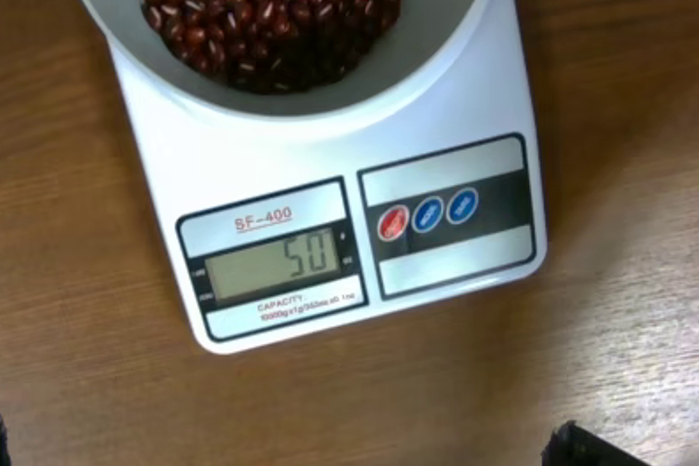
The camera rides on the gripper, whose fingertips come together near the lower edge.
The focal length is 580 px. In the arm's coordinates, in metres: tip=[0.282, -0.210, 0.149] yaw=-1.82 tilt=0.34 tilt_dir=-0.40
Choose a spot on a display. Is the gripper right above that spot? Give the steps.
Display: at (297, 258)
Where the gripper would land: (264, 291)
Offset right in the picture ~ 0.013 m
Offset up in the picture ~ 0.014 m
Picture right, in the arm's axes = (cos(yaw), sin(yaw)) = (cos(-1.82), sin(-1.82)) = (-0.247, -0.969)
Picture up, in the arm's axes = (-sin(yaw), cos(yaw)) = (0.969, -0.247)
Move = offset right * picture right + offset up * picture up = 0.013 * (-0.247, -0.969) + 0.014 * (0.969, -0.247) = (0.010, -0.016) m
New position = tip + move = (0.282, -0.210) + (0.010, -0.016) = (0.292, -0.226) m
Distance to move = sqrt(0.010**2 + (-0.016)**2) = 0.019 m
Lined up (within 0.02 m)? 0.019 < 0.02, so yes
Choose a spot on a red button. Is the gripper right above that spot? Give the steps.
Red button: at (396, 219)
Where the gripper would land: (264, 291)
Offset right in the picture ~ 0.052 m
Offset up in the picture ~ 0.030 m
Picture right, in the arm's axes = (cos(yaw), sin(yaw)) = (cos(-1.82), sin(-1.82)) = (-0.247, -0.969)
Picture up, in the arm's axes = (-sin(yaw), cos(yaw)) = (0.969, -0.247)
Move = offset right * picture right + offset up * picture up = 0.052 * (-0.247, -0.969) + 0.030 * (0.969, -0.247) = (0.016, -0.058) m
New position = tip + move = (0.282, -0.210) + (0.016, -0.058) = (0.298, -0.268) m
Distance to move = sqrt(0.016**2 + (-0.058)**2) = 0.060 m
Lined up (within 0.02 m)? 0.060 >= 0.02, so no
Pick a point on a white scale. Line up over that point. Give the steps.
White scale: at (332, 232)
Where the gripper would land: (264, 291)
Offset right in the picture ~ 0.027 m
Offset up in the picture ~ 0.024 m
Picture right, in the arm's axes = (cos(yaw), sin(yaw)) = (cos(-1.82), sin(-1.82)) = (-0.247, -0.969)
Picture up, in the arm's axes = (-sin(yaw), cos(yaw)) = (0.969, -0.247)
Move = offset right * picture right + offset up * picture up = 0.027 * (-0.247, -0.969) + 0.024 * (0.969, -0.247) = (0.017, -0.032) m
New position = tip + move = (0.282, -0.210) + (0.017, -0.032) = (0.299, -0.242) m
Distance to move = sqrt(0.017**2 + (-0.032)**2) = 0.036 m
Already lined up (within 0.02 m)? 0.036 >= 0.02, so no
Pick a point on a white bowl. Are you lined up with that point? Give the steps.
White bowl: at (412, 57)
Where the gripper would land: (264, 291)
Offset right in the picture ~ 0.040 m
Offset up in the picture ~ 0.080 m
Picture right, in the arm's axes = (cos(yaw), sin(yaw)) = (cos(-1.82), sin(-1.82)) = (-0.247, -0.969)
Picture up, in the arm's axes = (-sin(yaw), cos(yaw)) = (0.969, -0.247)
Move = offset right * picture right + offset up * picture up = 0.040 * (-0.247, -0.969) + 0.080 * (0.969, -0.247) = (0.068, -0.059) m
New position = tip + move = (0.282, -0.210) + (0.068, -0.059) = (0.350, -0.269) m
Distance to move = sqrt(0.068**2 + (-0.059)**2) = 0.090 m
Lined up (within 0.02 m)? 0.090 >= 0.02, so no
